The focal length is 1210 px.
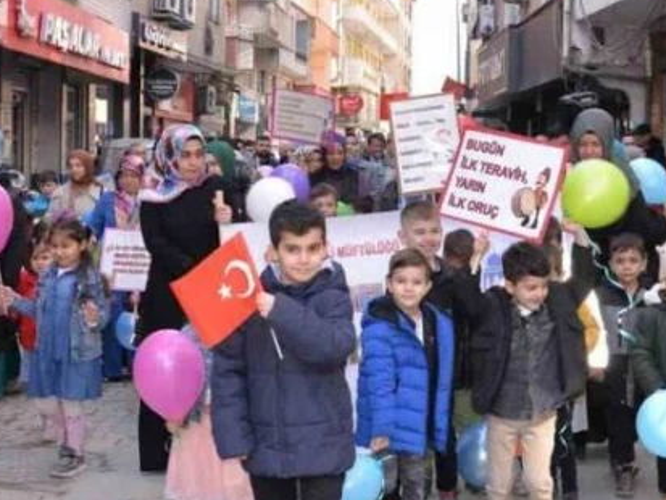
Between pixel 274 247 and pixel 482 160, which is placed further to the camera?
pixel 482 160

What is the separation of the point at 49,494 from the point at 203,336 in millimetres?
2912

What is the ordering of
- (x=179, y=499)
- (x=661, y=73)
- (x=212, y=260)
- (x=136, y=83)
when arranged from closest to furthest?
1. (x=212, y=260)
2. (x=179, y=499)
3. (x=661, y=73)
4. (x=136, y=83)

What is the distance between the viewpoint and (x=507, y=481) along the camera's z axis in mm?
5566

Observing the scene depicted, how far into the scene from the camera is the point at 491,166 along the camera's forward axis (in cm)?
639

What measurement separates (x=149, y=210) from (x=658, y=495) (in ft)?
10.5

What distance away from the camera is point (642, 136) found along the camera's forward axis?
1279 centimetres

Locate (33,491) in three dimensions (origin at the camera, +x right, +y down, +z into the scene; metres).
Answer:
(-1.59, 1.28, 6.74)

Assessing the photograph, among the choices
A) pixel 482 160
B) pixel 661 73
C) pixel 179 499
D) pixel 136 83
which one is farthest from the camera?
pixel 136 83

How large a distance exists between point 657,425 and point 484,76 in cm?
2706

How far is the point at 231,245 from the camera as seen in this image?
4.16 metres

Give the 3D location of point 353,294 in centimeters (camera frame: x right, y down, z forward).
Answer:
(12, 24, 681)

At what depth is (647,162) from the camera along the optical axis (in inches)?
317

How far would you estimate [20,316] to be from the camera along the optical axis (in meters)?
8.59

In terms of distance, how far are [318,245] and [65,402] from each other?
124 inches

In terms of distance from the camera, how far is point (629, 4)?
16022 millimetres

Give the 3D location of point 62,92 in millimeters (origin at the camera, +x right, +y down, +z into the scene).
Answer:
(-5749, -3373, 26224)

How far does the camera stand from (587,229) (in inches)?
288

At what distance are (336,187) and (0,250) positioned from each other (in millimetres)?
3910

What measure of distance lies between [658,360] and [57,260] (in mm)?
3491

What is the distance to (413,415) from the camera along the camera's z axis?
5467 millimetres

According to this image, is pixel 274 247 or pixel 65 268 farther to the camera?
pixel 65 268

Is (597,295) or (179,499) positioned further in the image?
(597,295)
